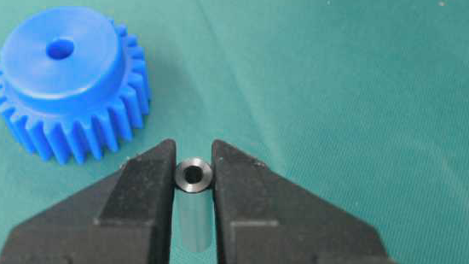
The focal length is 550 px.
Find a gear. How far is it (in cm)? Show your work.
Location: (70, 82)
Edge pixels: (4, 118), (141, 49)
Size in the image = √((141 - 4)² + (118 - 49)²) = 153 px
Real size ≈ 7.7 cm
Depth = focal length × real size / size in the image = 550 × 7.7 / 153 = 27.7 cm
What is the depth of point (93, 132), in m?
0.27
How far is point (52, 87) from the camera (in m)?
0.26
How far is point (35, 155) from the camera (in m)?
0.29
